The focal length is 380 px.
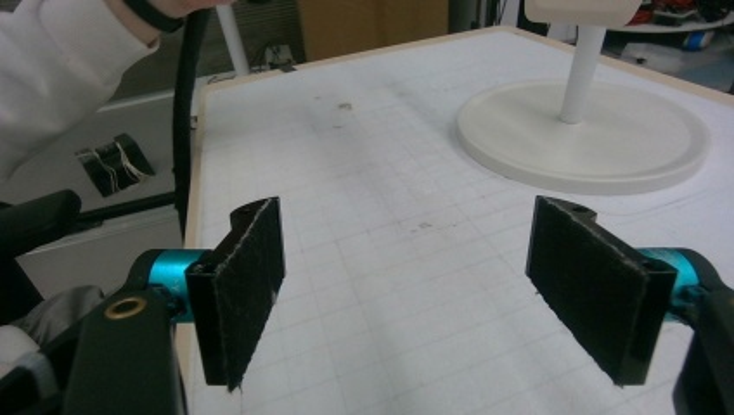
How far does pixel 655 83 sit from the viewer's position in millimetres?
422

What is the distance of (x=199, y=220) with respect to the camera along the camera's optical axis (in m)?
0.30

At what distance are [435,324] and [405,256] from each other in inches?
2.14

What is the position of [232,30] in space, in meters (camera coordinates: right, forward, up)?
(-0.640, 1.791, 0.846)

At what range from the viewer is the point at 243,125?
445 millimetres

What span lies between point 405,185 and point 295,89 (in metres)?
0.29

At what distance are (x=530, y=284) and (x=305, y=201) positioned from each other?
0.586ft

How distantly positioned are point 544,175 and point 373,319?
0.17m

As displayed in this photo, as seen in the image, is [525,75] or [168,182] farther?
[168,182]

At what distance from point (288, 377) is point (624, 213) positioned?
0.24 metres

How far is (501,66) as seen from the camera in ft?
1.69

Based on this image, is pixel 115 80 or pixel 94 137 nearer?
pixel 115 80

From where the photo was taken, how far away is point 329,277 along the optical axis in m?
0.24

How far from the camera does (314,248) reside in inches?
10.36

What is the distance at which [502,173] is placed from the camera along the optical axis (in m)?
0.31

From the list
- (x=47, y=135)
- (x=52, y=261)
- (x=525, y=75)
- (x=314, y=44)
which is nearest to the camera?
(x=47, y=135)

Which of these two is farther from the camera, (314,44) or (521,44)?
(314,44)

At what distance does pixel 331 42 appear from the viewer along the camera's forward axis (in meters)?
1.67

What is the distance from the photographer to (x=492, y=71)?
1.645 feet

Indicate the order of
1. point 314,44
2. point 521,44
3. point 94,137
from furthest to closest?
1. point 94,137
2. point 314,44
3. point 521,44

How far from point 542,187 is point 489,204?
4.7cm

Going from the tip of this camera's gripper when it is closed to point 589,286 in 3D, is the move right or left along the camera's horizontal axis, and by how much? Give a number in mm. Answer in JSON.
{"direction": "right", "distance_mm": 39}

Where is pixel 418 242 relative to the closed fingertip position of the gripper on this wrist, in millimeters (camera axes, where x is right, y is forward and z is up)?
(26, 145, -18)

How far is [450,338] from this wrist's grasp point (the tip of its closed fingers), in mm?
112

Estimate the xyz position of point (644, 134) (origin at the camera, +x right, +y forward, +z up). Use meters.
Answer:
(0.236, 0.316, 0.062)

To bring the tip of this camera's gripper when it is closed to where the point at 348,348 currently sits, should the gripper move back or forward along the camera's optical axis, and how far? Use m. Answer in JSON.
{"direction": "forward", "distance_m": 0.087}

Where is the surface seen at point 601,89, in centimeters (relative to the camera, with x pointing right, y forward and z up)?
(24.9, 39.6, 12.5)
